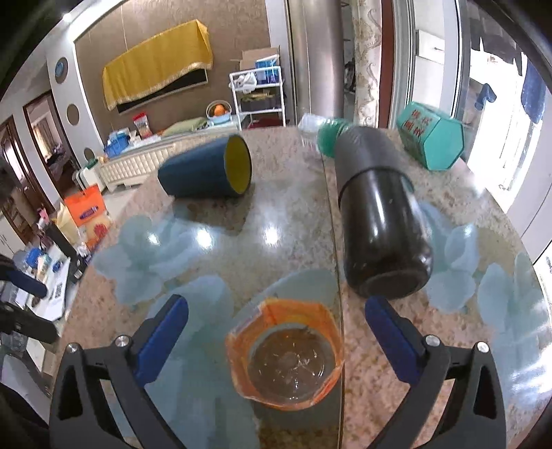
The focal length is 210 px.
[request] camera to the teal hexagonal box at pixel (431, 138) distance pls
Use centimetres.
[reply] Roughly 23.3cm.
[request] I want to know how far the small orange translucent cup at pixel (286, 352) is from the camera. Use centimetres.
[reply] Roughly 13.7cm.
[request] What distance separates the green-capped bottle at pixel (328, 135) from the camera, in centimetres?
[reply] Roughly 26.5cm.
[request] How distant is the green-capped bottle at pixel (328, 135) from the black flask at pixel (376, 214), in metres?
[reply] Roughly 0.182m.
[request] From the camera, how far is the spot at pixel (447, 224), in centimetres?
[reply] Roughly 19.9cm.
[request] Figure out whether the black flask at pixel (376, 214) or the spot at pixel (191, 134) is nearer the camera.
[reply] The black flask at pixel (376, 214).
